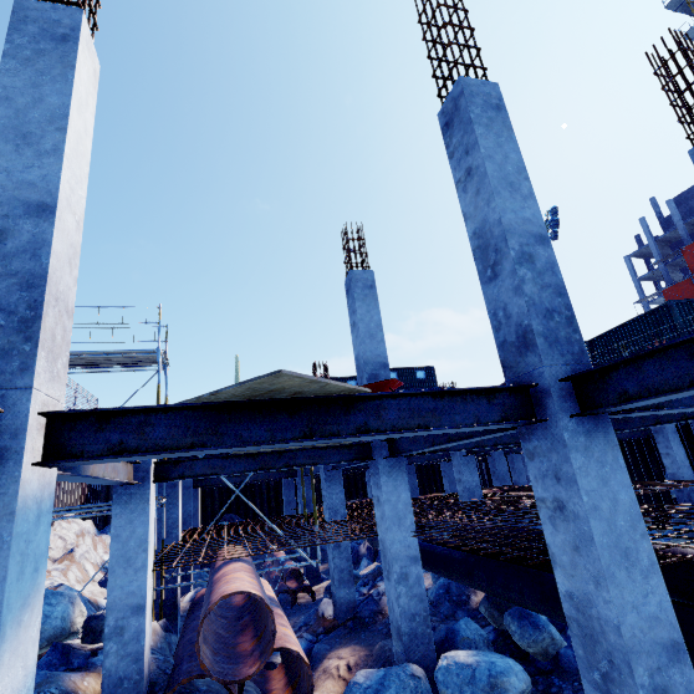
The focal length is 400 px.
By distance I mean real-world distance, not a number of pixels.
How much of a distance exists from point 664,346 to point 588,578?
2.15m

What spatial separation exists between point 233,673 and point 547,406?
661cm

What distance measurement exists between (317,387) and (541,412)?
7.95 feet

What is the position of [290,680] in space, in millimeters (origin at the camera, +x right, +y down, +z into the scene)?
(-1168, 6815, 8093)

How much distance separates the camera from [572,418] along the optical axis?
3949 mm

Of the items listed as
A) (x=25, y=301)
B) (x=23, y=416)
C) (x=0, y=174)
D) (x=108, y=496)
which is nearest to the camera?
(x=23, y=416)

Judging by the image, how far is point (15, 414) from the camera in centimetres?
265

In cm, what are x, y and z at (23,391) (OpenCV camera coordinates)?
(-228, 31, 271)

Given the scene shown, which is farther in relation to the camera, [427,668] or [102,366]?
[102,366]

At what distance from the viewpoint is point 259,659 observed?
661cm

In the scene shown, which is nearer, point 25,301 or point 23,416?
point 23,416

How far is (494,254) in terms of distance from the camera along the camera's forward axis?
4.73 m

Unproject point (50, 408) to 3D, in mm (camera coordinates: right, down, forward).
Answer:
(-2316, 482, 3009)

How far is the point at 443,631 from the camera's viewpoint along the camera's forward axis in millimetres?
9401

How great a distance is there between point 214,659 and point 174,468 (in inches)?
130

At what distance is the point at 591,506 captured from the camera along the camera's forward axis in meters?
3.68

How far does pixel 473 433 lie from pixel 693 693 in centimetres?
300

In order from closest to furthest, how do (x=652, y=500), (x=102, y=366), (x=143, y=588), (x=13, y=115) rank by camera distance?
(x=13, y=115) < (x=143, y=588) < (x=102, y=366) < (x=652, y=500)

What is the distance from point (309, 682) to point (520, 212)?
8407 mm

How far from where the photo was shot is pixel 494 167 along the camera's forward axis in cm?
489

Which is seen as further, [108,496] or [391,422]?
[108,496]

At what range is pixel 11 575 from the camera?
7.91 ft

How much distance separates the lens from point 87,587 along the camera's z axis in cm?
1460
